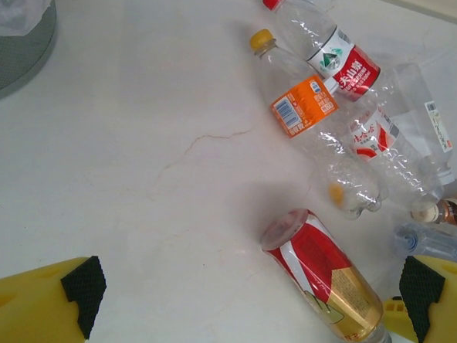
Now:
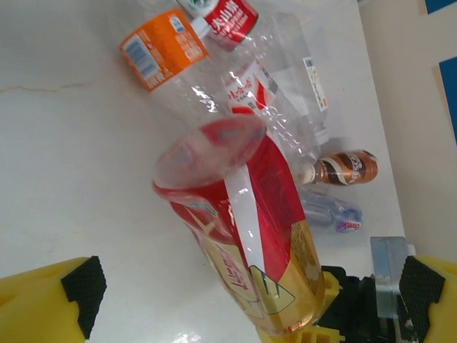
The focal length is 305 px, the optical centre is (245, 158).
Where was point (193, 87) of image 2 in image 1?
[325, 134]
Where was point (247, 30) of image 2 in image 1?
[370, 83]
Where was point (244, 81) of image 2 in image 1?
[367, 127]
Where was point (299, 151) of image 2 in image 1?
[421, 189]
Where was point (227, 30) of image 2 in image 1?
[352, 85]
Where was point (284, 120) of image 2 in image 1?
[405, 161]
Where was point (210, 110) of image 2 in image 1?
[339, 151]
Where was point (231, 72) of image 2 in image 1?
[356, 120]
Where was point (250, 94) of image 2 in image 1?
[373, 138]
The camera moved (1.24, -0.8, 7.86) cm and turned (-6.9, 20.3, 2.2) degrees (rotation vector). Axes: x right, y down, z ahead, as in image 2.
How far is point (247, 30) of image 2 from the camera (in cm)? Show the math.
Same point in image 1: (370, 83)
Lens distortion: small
Corrected for the turn = (370, 83) rotated by (6.9, -20.3, -2.2) degrees = (254, 47)
Shift in y = 47 - 30 = 17 px
Pixels from centre = 47 - 158 = -111 px
Depth = (focal length * move down - pixels from centre * move ahead) / shift = (305 * (-0.8) - (-111) * 7.86) / 17 = (-244 - (-872.46)) / 17 = 628.46 / 17 = 37.0 cm
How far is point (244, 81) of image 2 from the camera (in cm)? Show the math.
Same point in image 1: (367, 127)
Lens distortion: small
Corrected for the turn = (367, 127) rotated by (6.9, -20.3, -2.2) degrees = (252, 90)
Shift in y = 90 - 81 = 9 px, too small to triangulate
Estimated depth ≈ 33.0 cm
